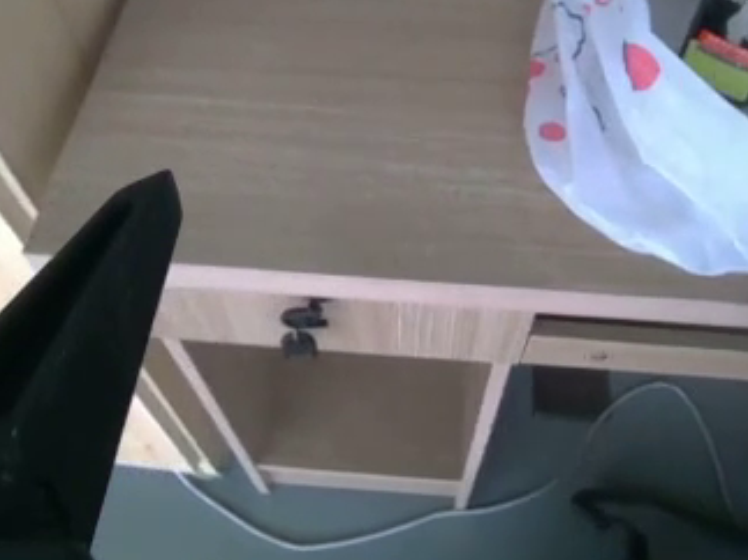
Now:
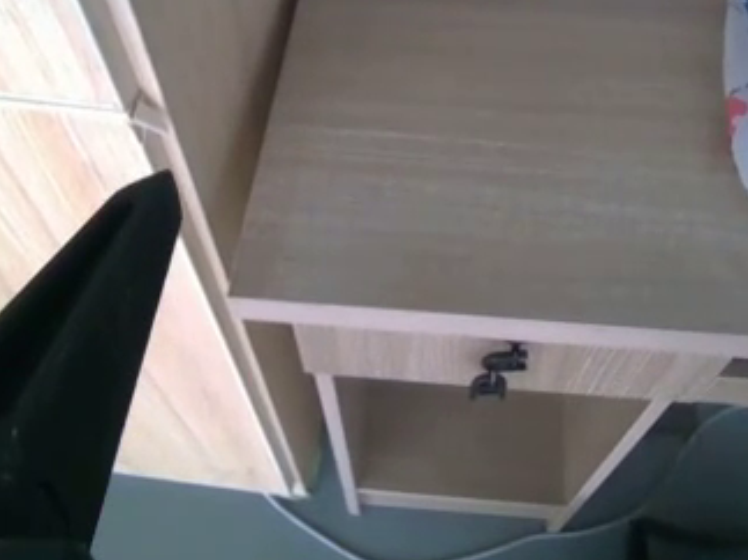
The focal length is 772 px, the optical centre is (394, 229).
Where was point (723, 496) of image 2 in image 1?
[630, 473]
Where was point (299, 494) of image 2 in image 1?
[209, 472]
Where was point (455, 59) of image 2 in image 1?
[281, 28]
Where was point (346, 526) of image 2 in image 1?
[255, 504]
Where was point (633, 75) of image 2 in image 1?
[454, 42]
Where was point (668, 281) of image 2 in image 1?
[452, 235]
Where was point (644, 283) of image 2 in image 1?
[429, 238]
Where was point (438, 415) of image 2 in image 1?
[343, 393]
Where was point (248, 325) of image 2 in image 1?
hidden
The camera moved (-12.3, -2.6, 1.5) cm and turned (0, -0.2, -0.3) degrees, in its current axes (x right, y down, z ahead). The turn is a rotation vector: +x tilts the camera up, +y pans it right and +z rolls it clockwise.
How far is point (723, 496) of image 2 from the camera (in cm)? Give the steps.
In image 1: (630, 473)
Lens distortion: small
Without the rotation = (630, 473) rotated by (0, 0.2, 0.3) degrees = (632, 475)
Parallax in x = 632 - 723 = -91 px
Pixels from centre = 632 - 394 = 238 px
Depth = (focal length × move right - pixels from centre × move ahead) / parallax = (772 × (-12.3) - 238 × 1.5) / (-91) = (-9495.6 - 357) / (-91) = -9852.6 / (-91) = 108.3 cm
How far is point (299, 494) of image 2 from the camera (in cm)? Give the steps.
In image 1: (209, 472)
Lens distortion: small
Without the rotation = (209, 472) rotated by (0, 0.2, 0.3) degrees = (211, 471)
Parallax in x = 211 - 299 = -88 px
Pixels from centre = 211 - 394 = -183 px
Depth = (focal length × move right - pixels from centre × move ahead) / parallax = (772 × (-12.3) - (-183) × 1.5) / (-88) = (-9495.6 - (-274.5)) / (-88) = -9221.1 / (-88) = 104.8 cm
